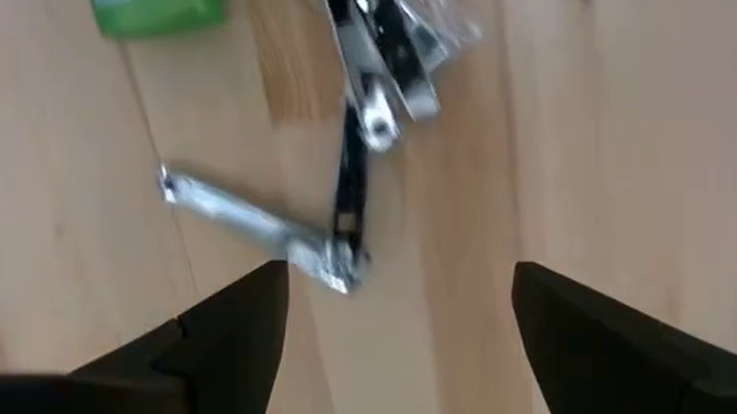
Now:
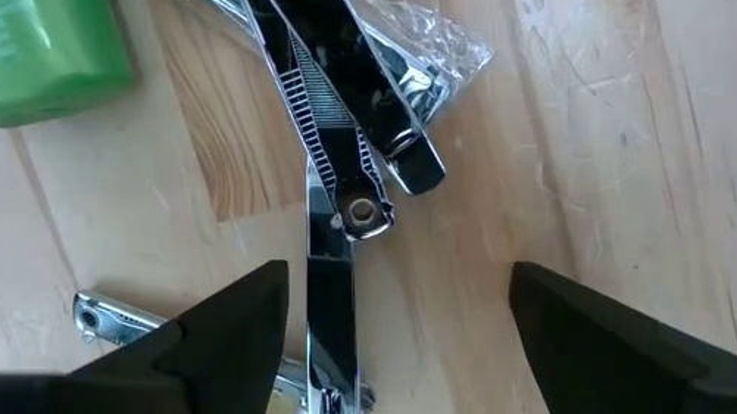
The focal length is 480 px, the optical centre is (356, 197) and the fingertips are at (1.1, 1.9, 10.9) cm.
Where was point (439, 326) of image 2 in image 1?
[420, 213]
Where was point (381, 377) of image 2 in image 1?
[376, 245]
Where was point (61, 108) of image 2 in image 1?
[171, 32]
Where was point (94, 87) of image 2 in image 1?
[200, 21]
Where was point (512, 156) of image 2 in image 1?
[486, 103]
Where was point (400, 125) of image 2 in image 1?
[414, 74]
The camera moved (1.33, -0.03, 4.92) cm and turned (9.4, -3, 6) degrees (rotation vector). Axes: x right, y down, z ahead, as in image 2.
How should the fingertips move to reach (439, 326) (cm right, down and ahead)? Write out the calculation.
Match in image 1: (420, 213)
Lens distortion: small
With the camera's turn undone = (420, 213) rotated by (-9.4, 3, -6) degrees = (453, 285)
Shift in y = 285 - 326 = -41 px
Pixels from centre = 285 - 197 = 88 px
Depth = (focal length * move down - pixels from centre * move ahead) / shift = (480 * (-0.03) - 88 * 4.92) / (-41) = (-14.4 - 432.96) / (-41) = -447.36 / (-41) = 10.9 cm
Right of the camera = (x - centre x) * depth / focal length = (439 - 356) * 10.9 / 480 = 1.9 cm
Down from the camera = (y - centre y) * depth / focal length = (326 - 197) * 10.9 / 480 = 2.9 cm
Offset = (right, down, depth) - fingertips = (1.9, 2.9, 10.9) - (1.1, 1.9, 10.9) = (0.8, 1.0, 0.0) cm
Between the fingers? maybe
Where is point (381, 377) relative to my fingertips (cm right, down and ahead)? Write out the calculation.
Match in image 1: (376, 245)
Lens distortion: small
With the camera's turn undone = (376, 245) rotated by (-9.4, 3, -6) degrees = (412, 323)
Shift in y = 323 - 377 = -54 px
Pixels from centre = 323 - 197 = 126 px
Depth = (focal length * move down - pixels from centre * move ahead) / shift = (480 * (-0.03) - 126 * 4.92) / (-54) = (-14.4 - 619.92) / (-54) = -634.32 / (-54) = 11.7 cm
Right of the camera = (x - centre x) * depth / focal length = (381 - 356) * 11.7 / 480 = 0.6 cm
Down from the camera = (y - centre y) * depth / focal length = (377 - 197) * 11.7 / 480 = 4.4 cm
Offset = (right, down, depth) - fingertips = (0.6, 4.4, 11.7) - (1.1, 1.9, 10.9) = (-0.5, 2.5, 0.8) cm
Between the fingers? no
